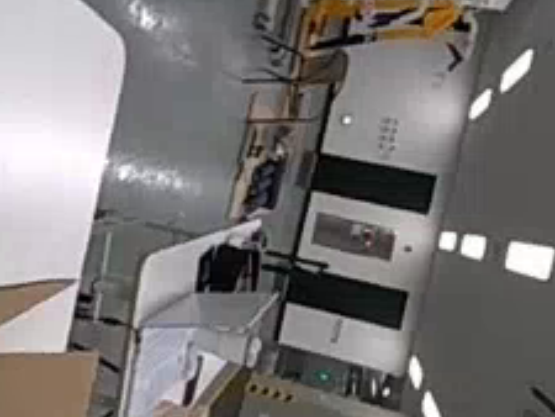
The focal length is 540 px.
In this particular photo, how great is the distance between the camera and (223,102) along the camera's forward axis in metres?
3.92

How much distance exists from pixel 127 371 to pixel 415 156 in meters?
9.92

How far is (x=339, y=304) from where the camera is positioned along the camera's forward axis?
1071.4 cm

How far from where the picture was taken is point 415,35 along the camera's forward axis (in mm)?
6165

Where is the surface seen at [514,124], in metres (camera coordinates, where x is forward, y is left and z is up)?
(7.098, -2.994, 1.063)

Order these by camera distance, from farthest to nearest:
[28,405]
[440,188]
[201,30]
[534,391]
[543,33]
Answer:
[440,188] → [543,33] → [534,391] → [201,30] → [28,405]

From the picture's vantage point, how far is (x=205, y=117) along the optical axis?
360.9 centimetres

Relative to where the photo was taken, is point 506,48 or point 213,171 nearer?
point 213,171

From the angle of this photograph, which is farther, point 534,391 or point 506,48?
point 506,48

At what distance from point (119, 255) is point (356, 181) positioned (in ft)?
27.62

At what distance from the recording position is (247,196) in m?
5.20

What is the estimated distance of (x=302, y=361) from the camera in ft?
35.32

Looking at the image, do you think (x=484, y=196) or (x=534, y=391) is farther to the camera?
(x=484, y=196)

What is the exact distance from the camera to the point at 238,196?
4.88m

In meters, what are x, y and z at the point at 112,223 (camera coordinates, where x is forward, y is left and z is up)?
(2.313, 0.734, -0.066)

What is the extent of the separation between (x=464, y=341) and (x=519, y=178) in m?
2.08

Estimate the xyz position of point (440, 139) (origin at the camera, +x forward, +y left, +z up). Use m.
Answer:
(10.392, -3.034, 1.293)

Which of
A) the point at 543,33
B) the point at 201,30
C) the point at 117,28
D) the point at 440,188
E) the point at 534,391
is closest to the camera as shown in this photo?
the point at 117,28

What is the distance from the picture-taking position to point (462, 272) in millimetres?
7899

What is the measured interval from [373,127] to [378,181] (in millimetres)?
1056

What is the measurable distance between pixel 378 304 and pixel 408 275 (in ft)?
2.66

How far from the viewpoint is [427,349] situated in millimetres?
8908

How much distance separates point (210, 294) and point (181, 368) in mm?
258
